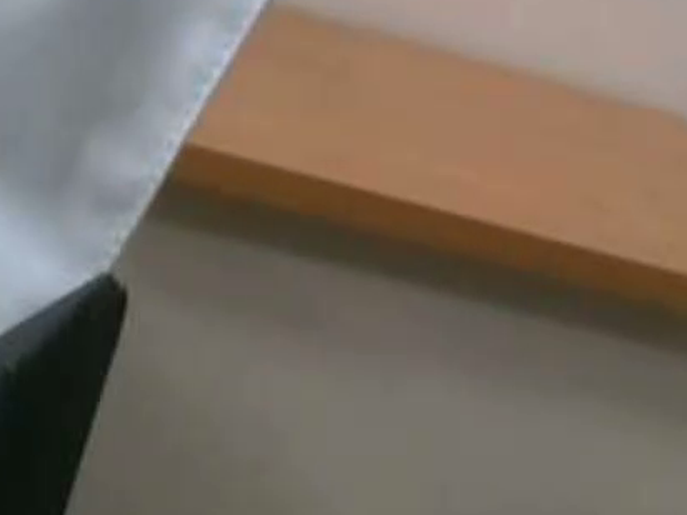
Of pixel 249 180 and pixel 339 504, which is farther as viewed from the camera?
pixel 339 504

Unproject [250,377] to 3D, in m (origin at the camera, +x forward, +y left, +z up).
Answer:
(0.349, 0.039, -0.038)

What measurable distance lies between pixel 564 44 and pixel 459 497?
1.209 feet

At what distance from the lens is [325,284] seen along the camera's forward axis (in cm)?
33.6

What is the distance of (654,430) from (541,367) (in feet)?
0.189

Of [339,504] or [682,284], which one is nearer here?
[682,284]

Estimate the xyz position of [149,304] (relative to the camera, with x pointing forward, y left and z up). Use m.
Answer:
(0.341, 0.080, -0.015)

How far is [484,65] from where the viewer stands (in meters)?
0.610

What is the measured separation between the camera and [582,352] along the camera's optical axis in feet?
1.116

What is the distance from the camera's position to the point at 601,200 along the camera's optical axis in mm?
365

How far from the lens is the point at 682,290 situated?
311mm

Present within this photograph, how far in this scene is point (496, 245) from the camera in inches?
12.30

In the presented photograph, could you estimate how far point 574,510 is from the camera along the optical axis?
362mm

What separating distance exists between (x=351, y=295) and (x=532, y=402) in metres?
0.087

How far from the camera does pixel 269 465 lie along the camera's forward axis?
36.0cm

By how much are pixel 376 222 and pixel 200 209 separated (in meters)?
0.071

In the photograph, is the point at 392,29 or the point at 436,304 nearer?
the point at 436,304

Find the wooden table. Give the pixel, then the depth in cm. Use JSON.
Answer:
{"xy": [514, 184], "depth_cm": 35.5}
